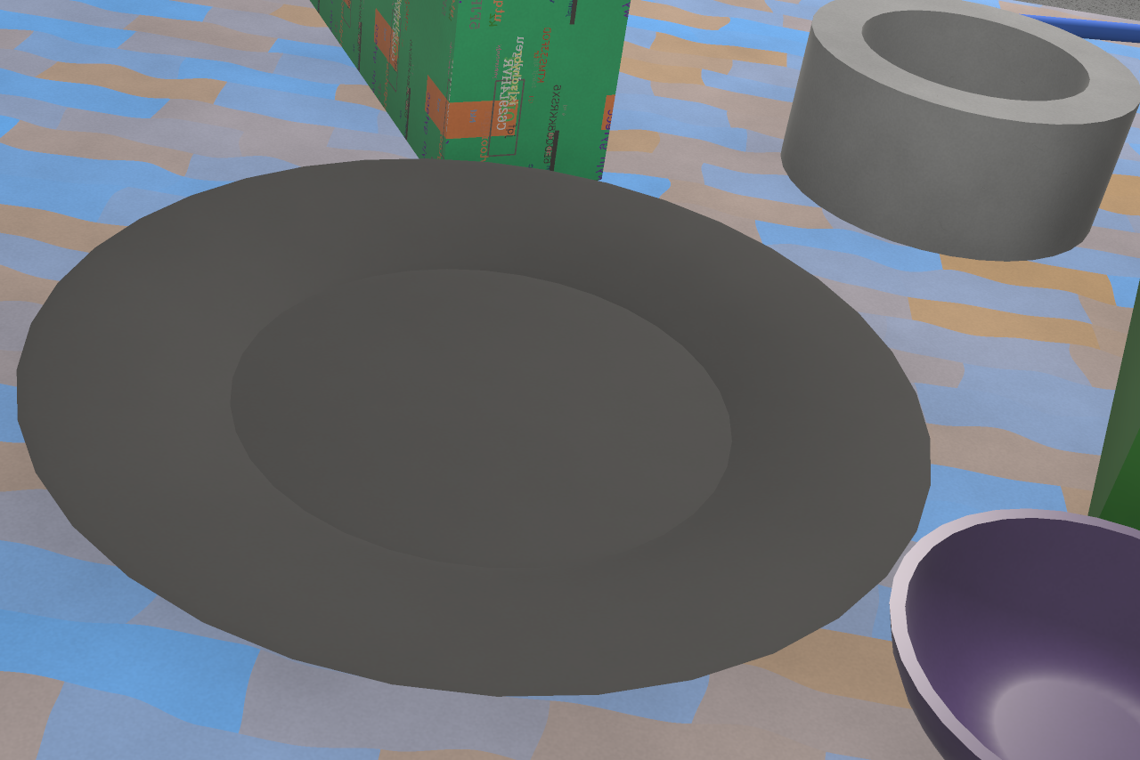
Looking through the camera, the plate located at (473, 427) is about 33.1 centimetres away.
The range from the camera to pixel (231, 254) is 36.7 centimetres.
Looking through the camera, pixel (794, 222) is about 45.1 centimetres away.
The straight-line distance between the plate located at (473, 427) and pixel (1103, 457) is 16.1 centimetres.
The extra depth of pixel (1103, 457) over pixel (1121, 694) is 7.0 centimetres.
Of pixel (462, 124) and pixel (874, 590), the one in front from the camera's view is pixel (874, 590).
